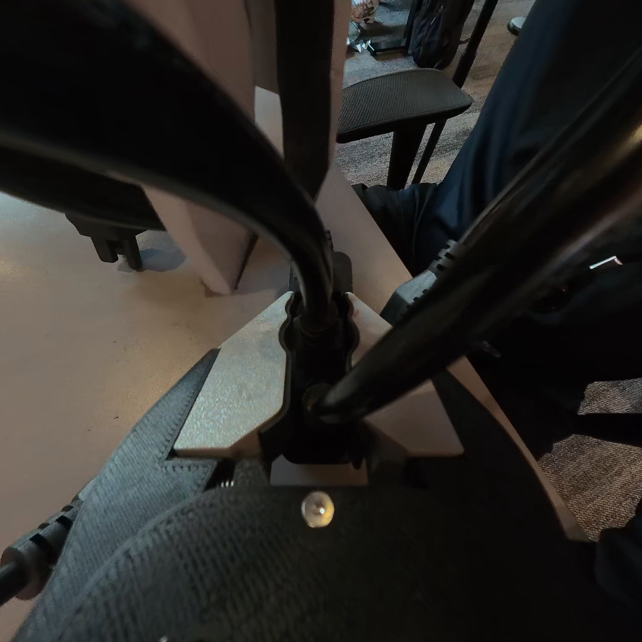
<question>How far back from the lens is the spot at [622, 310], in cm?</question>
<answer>21.0 cm.</answer>
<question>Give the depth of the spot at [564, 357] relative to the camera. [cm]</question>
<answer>27.7 cm.</answer>
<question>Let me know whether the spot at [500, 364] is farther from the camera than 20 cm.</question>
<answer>Yes.</answer>
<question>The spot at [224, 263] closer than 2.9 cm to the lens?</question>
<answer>No.</answer>
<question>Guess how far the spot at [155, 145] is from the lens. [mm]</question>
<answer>32 mm.</answer>
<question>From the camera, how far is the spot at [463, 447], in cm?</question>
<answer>6.4 cm.</answer>
